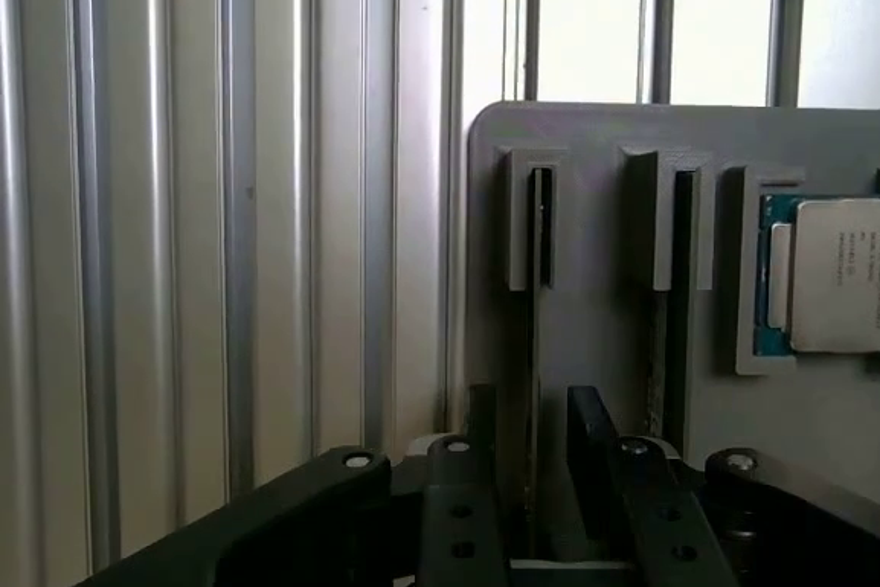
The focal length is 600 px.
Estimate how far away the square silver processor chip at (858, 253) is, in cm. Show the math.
True size ≈ 4.2 cm
Edges: (854, 350), (861, 198)
Size in the image = √((861 − 854)² + (350 − 198)²) = 152 px
Distance = focal length × true size / size in the image = 600 × 4.2 / 152 = 16.6 cm
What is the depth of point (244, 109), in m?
0.174
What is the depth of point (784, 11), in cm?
18.1
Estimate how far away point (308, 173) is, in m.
0.176
